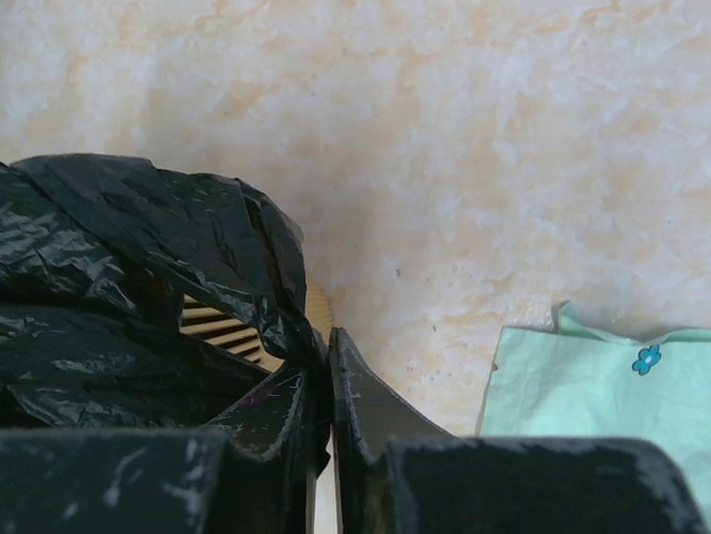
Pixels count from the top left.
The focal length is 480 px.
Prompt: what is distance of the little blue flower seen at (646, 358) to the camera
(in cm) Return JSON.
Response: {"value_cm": 35.2}

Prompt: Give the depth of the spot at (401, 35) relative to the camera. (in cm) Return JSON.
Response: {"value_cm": 42.6}

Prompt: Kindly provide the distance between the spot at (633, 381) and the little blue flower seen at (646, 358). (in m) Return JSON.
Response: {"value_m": 0.019}

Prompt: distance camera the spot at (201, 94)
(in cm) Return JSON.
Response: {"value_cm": 46.2}

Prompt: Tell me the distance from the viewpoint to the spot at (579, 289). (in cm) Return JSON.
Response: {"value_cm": 39.1}

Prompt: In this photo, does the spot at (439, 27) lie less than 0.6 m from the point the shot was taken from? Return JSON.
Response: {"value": true}

